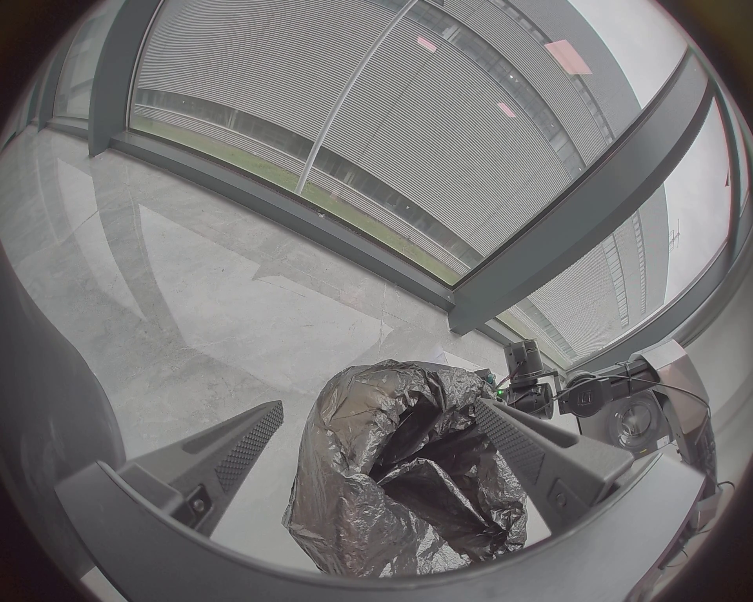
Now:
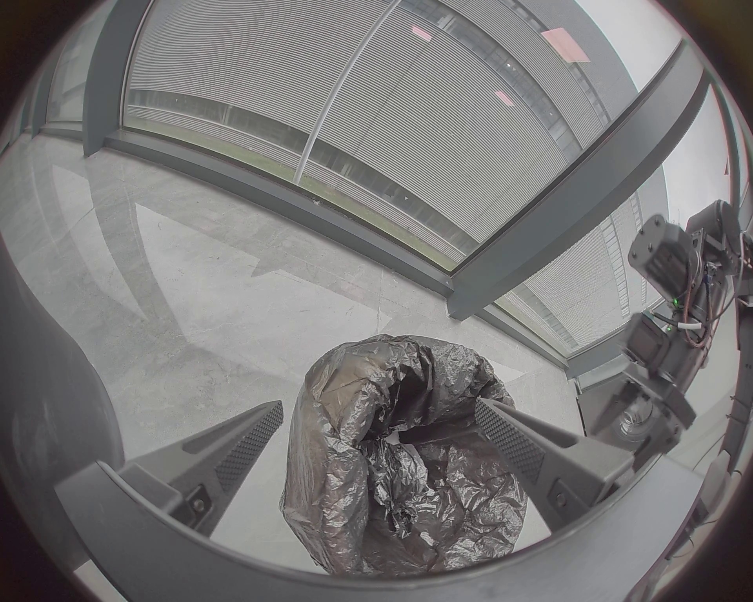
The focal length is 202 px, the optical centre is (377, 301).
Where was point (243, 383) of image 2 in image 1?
[247, 398]
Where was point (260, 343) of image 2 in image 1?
[264, 358]
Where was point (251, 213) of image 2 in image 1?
[256, 225]
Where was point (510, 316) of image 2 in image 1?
[510, 329]
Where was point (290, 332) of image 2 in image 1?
[293, 348]
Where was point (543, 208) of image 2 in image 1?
[546, 225]
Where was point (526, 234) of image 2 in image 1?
[528, 251]
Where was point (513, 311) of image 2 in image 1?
[513, 323]
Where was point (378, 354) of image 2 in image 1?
[387, 382]
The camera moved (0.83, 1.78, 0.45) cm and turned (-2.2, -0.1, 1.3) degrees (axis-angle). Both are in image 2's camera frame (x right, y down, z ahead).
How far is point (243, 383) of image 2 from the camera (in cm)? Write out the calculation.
In image 1: (247, 398)
Lens distortion: too large to triangulate
Depth by eye: about 26.0 cm
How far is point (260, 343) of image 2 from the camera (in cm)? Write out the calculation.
In image 1: (264, 358)
Lens distortion: too large to triangulate
Depth by eye: about 30.5 cm
